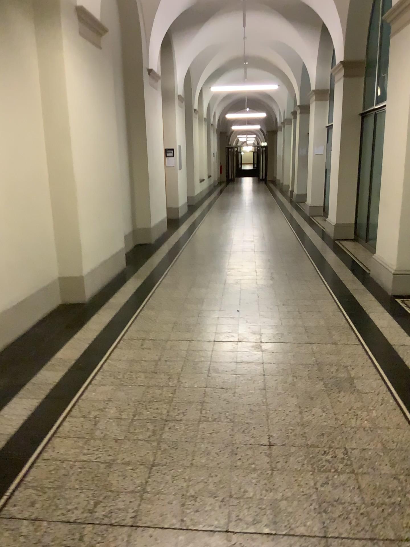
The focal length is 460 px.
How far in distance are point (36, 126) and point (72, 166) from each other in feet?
1.73

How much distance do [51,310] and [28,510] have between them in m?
2.86

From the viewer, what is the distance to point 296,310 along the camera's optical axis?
4.55m

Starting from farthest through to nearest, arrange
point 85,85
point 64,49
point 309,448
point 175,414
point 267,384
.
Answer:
point 85,85, point 64,49, point 267,384, point 175,414, point 309,448

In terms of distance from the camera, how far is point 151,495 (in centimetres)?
209

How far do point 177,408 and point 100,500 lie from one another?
0.82 metres

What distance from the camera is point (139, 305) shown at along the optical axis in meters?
4.72

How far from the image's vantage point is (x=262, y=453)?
238cm

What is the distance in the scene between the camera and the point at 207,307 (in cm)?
464

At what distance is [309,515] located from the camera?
197 cm

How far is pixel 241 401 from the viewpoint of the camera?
288cm

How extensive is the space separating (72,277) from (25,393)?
2.02m

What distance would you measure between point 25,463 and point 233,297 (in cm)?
299

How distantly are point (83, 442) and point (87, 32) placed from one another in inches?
166

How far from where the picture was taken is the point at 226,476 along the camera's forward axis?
2.21 m

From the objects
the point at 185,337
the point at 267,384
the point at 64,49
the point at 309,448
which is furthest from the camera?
the point at 64,49

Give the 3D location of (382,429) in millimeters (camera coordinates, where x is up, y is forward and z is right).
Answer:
(-918, 2580, 1010)

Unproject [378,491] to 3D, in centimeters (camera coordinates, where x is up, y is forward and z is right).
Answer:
(-104, 211, 80)

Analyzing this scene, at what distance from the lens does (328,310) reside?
4531 millimetres

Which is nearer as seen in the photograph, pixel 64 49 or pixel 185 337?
pixel 185 337

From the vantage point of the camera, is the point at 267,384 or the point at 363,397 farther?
the point at 267,384

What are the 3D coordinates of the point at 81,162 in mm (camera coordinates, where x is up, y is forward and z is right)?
(1109, 4805, -1299)
